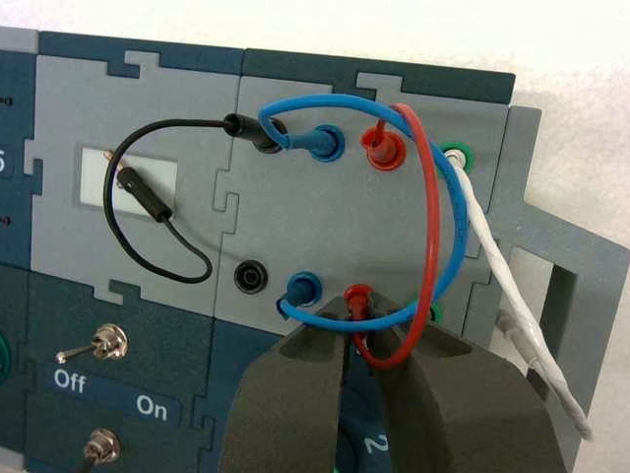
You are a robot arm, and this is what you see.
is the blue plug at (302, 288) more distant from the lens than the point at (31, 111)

No.

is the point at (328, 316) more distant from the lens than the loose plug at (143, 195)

No.

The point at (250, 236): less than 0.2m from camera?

Yes.

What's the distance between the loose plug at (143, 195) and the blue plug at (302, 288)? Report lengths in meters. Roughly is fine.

Roughly 0.08m.

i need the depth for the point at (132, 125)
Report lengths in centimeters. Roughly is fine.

Roughly 18cm from the viewpoint.

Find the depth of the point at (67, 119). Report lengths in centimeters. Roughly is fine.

The camera is 19cm from the point at (67, 119).

